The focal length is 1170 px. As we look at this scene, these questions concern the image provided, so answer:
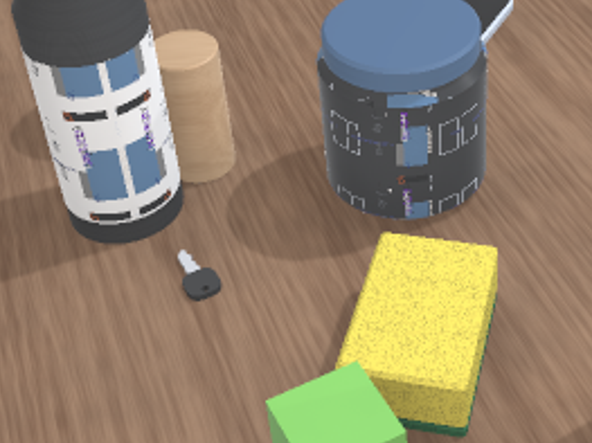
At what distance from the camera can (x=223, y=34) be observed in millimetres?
783

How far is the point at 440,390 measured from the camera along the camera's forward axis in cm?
50.5

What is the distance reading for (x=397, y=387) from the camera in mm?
512

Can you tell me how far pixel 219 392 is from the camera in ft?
1.828

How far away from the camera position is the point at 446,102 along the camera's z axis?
22.71 inches

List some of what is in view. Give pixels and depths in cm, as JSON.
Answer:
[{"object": "cylinder", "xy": [196, 104], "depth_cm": 63.3}, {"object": "sponge", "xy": [424, 329], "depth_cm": 52.6}]

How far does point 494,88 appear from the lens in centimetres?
71.2

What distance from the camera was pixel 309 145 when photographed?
2.255 feet

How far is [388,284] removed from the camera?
54.9cm
